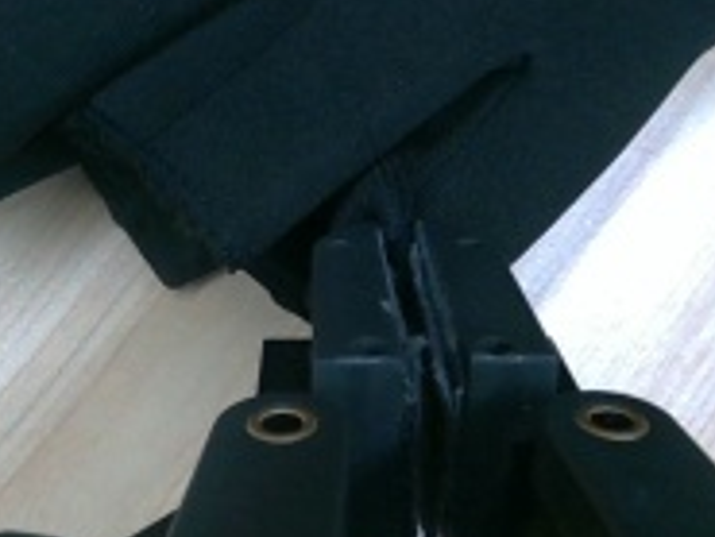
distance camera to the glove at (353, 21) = 10.6 cm
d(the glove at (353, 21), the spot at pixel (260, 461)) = 5.9 cm
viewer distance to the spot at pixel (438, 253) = 10.1 cm
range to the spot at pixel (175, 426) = 13.2 cm
